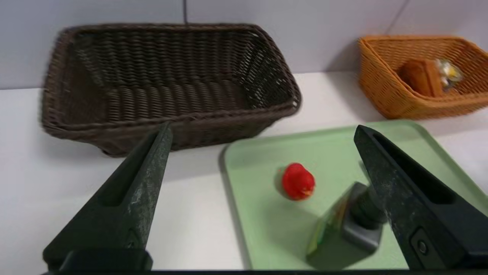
<question>Edge to edge, how wide is the small red rubber duck at 297,180, in inches?</question>
<answer>1.9 inches</answer>
<question>Along the viewing direction, how far away is the dark basket at 139,75, in inches?</question>
<answer>15.8 inches</answer>
<question>Guess how far the green tray at 278,220 is from the lens. [inches]</question>
<answer>12.4 inches</answer>
